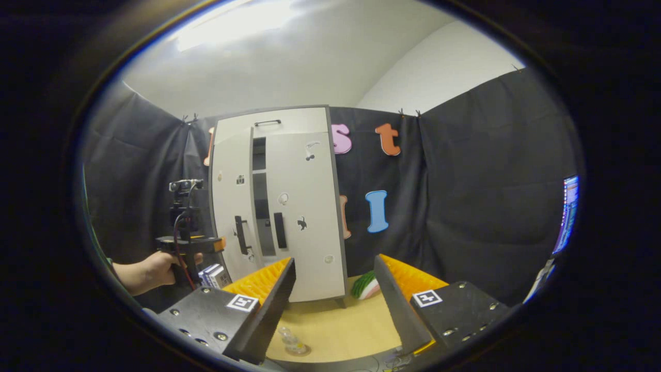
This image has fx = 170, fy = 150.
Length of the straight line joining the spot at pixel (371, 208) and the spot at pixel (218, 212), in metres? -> ~0.887 m
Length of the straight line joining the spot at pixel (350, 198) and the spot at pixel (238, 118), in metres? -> ~0.820 m
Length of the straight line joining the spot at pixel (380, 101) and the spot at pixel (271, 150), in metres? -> ~1.921 m
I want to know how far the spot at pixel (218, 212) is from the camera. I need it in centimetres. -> ~54.6 cm
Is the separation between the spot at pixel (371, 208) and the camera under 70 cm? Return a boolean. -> false
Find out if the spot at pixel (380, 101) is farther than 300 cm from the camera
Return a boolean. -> false
